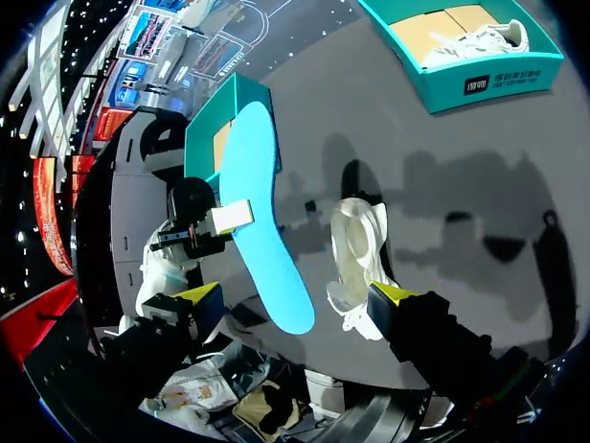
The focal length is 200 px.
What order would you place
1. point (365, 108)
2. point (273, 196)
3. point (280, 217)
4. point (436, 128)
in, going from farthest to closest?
point (280, 217) → point (365, 108) → point (436, 128) → point (273, 196)

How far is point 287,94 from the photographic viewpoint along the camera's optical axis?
20.37 inches

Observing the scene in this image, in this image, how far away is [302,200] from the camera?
19.89 inches

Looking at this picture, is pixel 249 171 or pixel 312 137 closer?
pixel 249 171

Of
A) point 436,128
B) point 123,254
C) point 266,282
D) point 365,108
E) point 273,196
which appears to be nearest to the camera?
point 273,196

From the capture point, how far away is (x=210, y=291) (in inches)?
3.64

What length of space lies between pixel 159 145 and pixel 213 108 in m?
2.33

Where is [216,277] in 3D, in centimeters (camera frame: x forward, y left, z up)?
(82.1, 34.1, -24.8)

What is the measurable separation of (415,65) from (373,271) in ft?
1.04

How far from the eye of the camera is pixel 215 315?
0.10m

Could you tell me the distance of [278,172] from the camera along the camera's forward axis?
0.55 meters

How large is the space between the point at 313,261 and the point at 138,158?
2681 mm

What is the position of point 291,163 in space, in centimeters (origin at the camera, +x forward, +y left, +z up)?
(52.2, 0.9, 15.3)

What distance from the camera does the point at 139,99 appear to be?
4.07 m

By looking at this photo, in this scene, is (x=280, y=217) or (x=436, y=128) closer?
(x=436, y=128)

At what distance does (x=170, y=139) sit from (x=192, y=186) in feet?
9.39

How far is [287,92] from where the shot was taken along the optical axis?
0.52 m

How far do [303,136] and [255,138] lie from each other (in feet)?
1.11

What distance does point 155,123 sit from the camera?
2.14 metres

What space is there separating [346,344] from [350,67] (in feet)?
2.27

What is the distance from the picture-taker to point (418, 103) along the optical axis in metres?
0.30

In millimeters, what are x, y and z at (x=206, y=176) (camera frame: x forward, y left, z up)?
(741, 352, 175)

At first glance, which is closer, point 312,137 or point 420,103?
point 420,103
